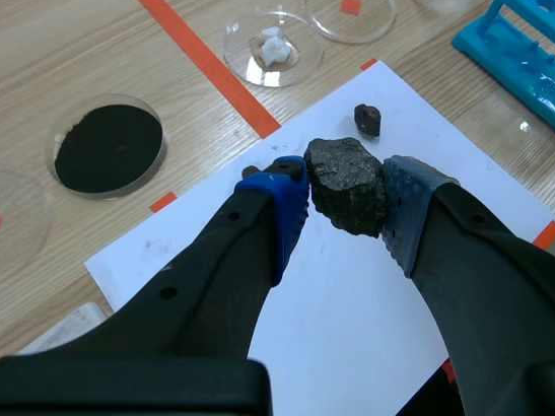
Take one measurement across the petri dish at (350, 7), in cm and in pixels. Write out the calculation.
Actual size ≈ 9.3 cm
Edge pixels: (304, 8), (396, 8)
Apparent size = 396 - 304 = 92 px
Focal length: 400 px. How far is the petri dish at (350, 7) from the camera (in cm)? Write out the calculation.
Distance from the camera = focal length * actual size / apparent size = 400 * 9.3 / 92 = 40.4 cm
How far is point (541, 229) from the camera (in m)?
0.312
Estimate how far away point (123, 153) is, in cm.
31.1
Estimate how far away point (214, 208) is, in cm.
30.1
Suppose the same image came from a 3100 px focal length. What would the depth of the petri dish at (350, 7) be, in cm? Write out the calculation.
Distance from the camera = focal length * actual size / apparent size = 3100 * 9.3 / 92 = 313.4 cm
